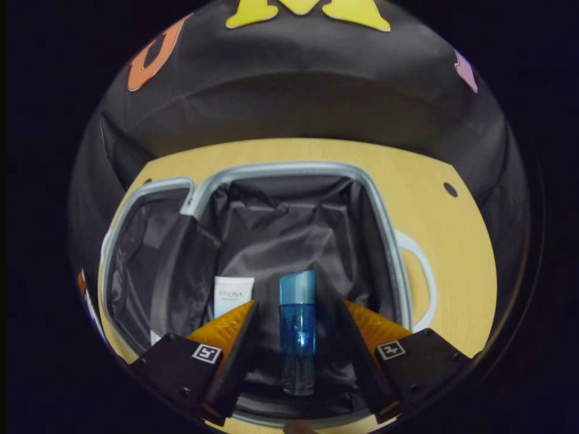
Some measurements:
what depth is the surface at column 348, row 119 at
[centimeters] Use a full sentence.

The depth of the surface at column 348, row 119 is 49.0 cm.

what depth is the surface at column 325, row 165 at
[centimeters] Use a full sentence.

The depth of the surface at column 325, row 165 is 26.0 cm.

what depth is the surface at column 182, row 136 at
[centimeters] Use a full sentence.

The depth of the surface at column 182, row 136 is 45.1 cm.

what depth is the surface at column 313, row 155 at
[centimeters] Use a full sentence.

The depth of the surface at column 313, row 155 is 46.6 cm.

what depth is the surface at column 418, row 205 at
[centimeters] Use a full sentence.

The depth of the surface at column 418, row 205 is 35.1 cm.

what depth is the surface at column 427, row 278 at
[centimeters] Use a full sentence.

The depth of the surface at column 427, row 278 is 25.2 cm.

